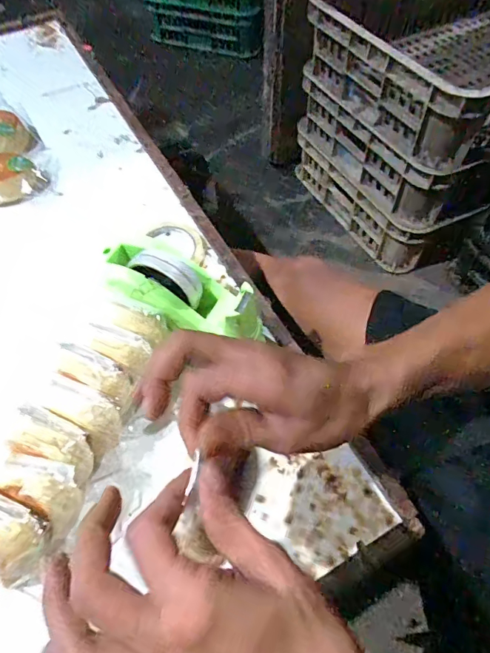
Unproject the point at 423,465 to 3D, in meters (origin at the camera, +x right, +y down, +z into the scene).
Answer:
(0.171, 0.133, 0.428)

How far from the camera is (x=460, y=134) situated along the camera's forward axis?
25.76 inches

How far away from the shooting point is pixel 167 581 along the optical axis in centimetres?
18.5

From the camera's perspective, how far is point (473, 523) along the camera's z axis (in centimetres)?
39.6

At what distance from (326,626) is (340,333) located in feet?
1.374

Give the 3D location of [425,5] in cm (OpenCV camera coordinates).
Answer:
(35.7, -63.8, 83.2)

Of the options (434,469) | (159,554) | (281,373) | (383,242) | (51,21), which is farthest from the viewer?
(51,21)

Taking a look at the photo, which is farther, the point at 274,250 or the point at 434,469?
the point at 274,250

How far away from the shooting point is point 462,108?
608 millimetres

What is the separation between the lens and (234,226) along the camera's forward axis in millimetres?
1011

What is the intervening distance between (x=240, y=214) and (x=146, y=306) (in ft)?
2.036

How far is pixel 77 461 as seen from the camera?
38.6 centimetres

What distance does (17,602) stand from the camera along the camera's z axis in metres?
0.383

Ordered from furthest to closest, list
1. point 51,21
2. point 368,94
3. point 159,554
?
point 51,21
point 368,94
point 159,554

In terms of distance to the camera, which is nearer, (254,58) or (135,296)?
(135,296)

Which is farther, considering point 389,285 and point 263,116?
point 263,116

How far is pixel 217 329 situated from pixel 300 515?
0.202 meters

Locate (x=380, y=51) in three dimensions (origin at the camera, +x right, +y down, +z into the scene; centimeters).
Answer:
(21.9, -44.7, 68.4)

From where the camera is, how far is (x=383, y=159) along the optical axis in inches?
30.97

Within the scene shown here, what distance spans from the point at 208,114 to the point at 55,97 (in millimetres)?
396

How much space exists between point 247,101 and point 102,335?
828 mm

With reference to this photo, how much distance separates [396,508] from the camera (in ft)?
1.411

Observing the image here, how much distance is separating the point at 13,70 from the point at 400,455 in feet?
3.348
